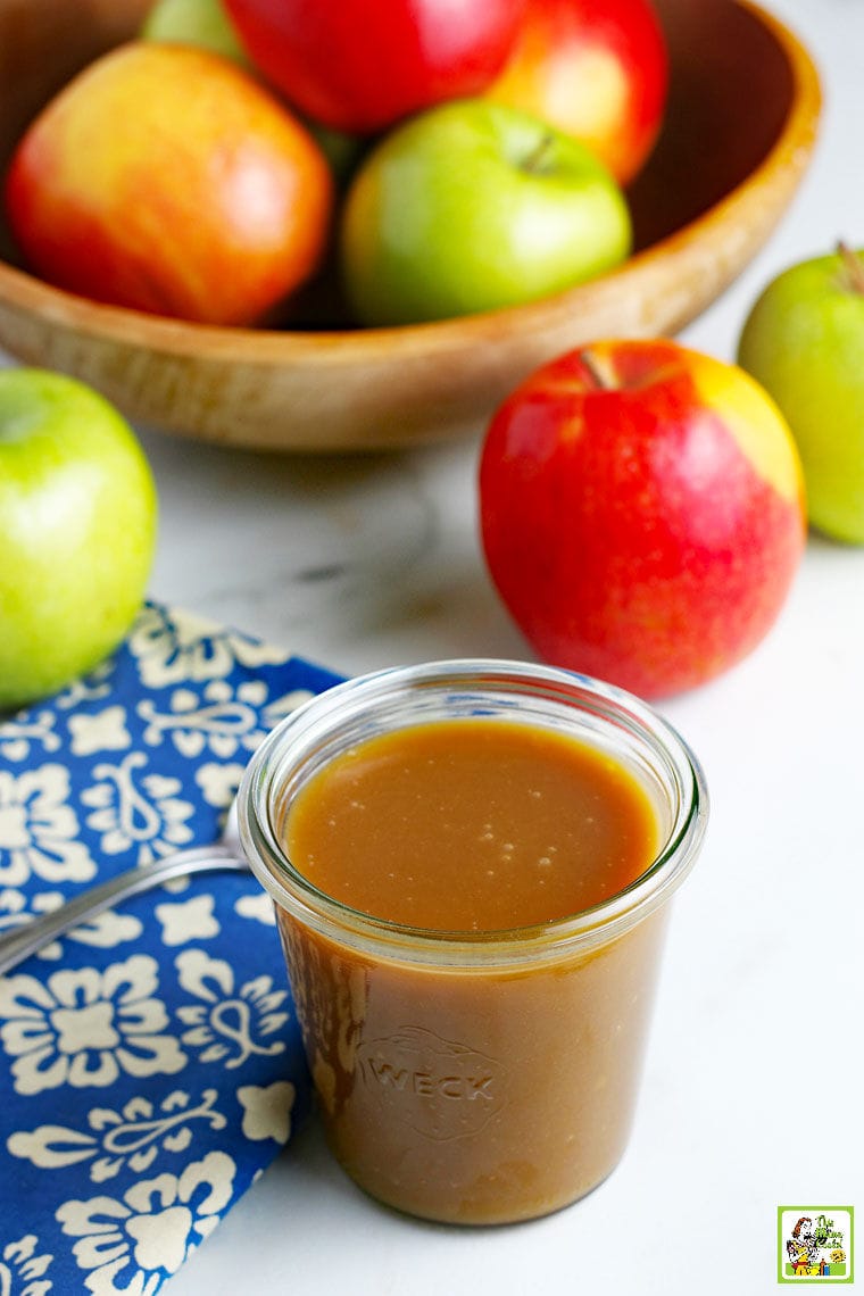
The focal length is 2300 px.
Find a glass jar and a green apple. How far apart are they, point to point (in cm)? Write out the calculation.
Glass jar: pixel (475, 1006), depth: about 40.9 cm
Green apple: pixel (475, 215), depth: about 61.2 cm
Offset across the image: about 17.9 cm
Depth offset = 61.2 - 40.9 = 20.3 cm
Straight-line distance = sqrt(offset across the image^2 + depth offset^2) = sqrt(17.9^2 + 20.3^2) = 27.1 cm
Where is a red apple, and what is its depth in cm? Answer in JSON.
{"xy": [642, 512], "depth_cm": 54.0}
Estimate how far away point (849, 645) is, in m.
0.586
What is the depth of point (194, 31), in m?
0.680
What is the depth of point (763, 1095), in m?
0.465
